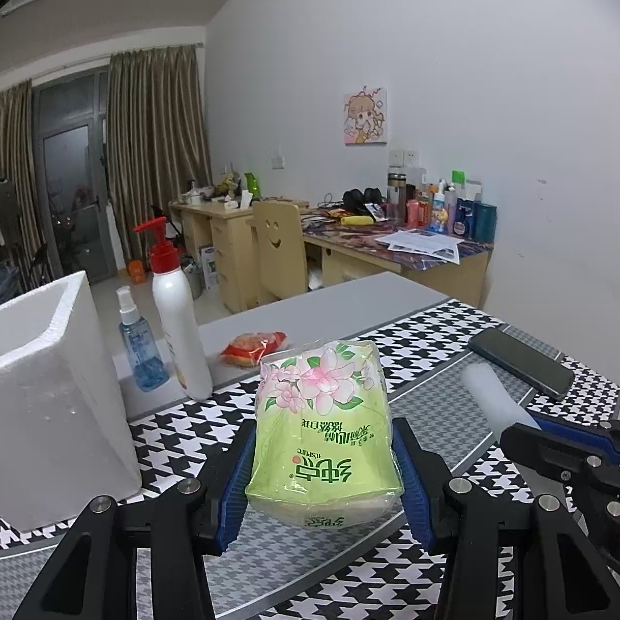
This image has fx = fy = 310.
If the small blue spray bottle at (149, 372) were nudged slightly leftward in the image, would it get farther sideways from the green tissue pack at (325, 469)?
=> yes
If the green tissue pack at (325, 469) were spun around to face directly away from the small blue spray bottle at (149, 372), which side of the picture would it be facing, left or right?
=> right
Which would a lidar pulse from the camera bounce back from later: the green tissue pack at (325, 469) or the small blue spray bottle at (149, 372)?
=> the small blue spray bottle
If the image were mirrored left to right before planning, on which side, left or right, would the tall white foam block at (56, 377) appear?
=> right
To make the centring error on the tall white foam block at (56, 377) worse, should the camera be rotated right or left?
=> right
